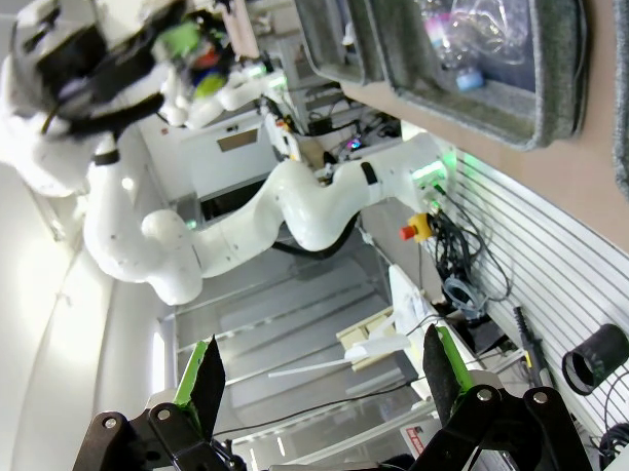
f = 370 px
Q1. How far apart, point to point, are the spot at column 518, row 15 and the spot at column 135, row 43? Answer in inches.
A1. 14in

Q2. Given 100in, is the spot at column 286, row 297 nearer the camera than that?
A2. no

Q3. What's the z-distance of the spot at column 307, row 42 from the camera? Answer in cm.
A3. 76cm

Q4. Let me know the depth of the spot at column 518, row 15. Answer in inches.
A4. 10in

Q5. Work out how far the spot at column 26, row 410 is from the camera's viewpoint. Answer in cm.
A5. 130cm

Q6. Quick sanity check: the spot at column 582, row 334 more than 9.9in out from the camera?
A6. yes

